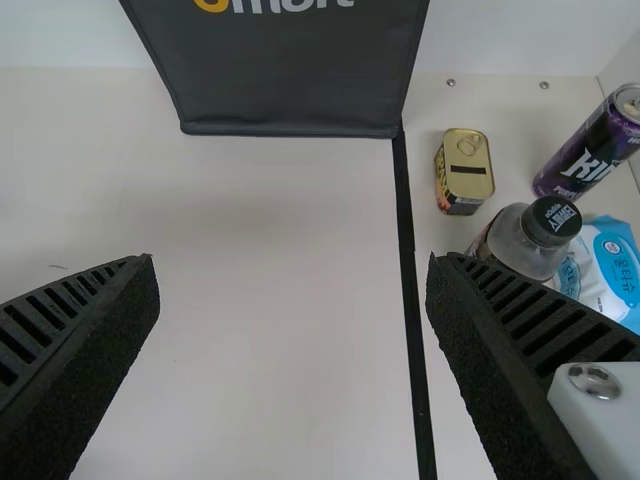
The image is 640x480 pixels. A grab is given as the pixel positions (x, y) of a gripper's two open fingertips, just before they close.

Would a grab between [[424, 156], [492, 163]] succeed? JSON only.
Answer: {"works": true}

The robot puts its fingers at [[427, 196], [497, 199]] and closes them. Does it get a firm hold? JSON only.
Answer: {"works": true}

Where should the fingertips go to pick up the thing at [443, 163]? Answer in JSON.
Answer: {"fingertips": [[426, 183], [495, 197]]}

